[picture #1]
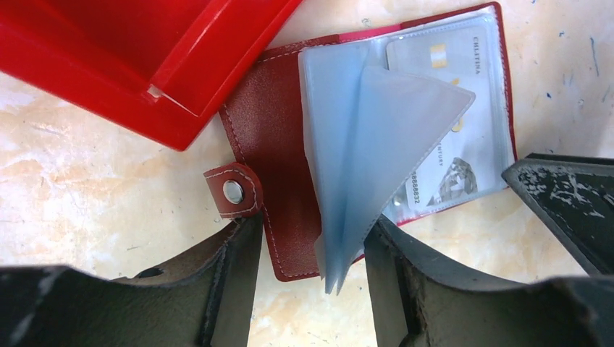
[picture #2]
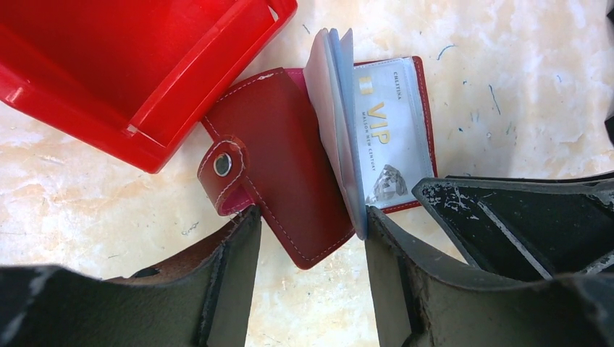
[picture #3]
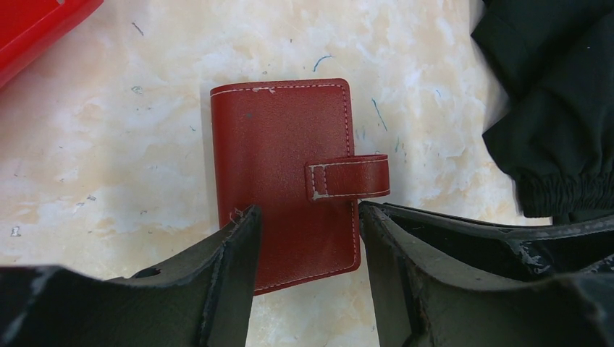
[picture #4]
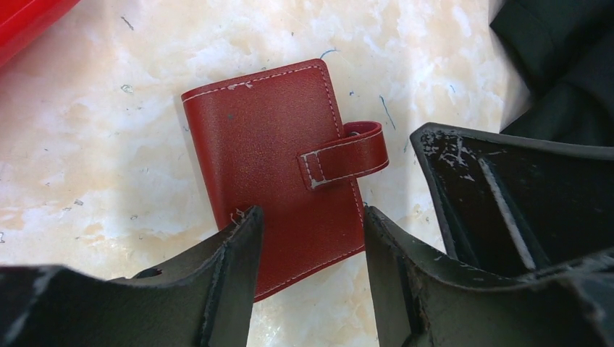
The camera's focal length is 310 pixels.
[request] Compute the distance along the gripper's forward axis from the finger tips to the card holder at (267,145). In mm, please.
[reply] The card holder at (267,145): 24 millimetres.
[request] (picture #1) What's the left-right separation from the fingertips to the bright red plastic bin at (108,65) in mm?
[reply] It's 61 millimetres to the left.
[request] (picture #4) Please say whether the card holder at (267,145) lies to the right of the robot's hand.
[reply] no
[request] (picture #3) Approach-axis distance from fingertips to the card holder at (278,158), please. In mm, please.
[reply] 24 millimetres along the approach axis.
